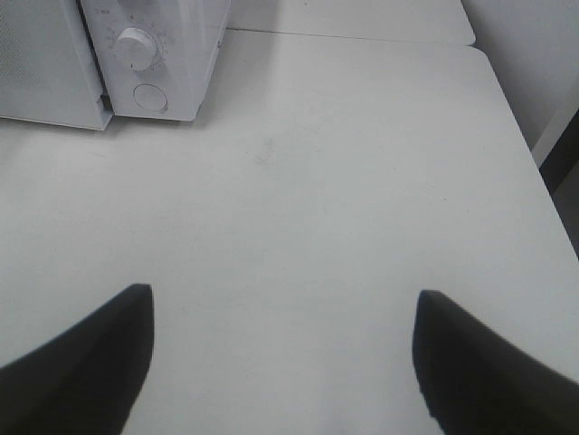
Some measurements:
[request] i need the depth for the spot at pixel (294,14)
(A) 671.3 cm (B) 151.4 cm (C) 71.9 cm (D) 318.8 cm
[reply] (C) 71.9 cm
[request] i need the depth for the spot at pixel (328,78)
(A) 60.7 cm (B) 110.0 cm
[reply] (A) 60.7 cm
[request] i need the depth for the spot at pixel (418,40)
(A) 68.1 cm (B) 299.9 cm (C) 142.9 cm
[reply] (A) 68.1 cm
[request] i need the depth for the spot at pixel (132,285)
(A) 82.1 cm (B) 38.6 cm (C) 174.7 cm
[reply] (B) 38.6 cm
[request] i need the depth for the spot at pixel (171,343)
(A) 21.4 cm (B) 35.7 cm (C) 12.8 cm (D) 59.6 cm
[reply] (B) 35.7 cm
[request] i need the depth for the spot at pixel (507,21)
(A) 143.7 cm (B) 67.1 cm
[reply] (B) 67.1 cm
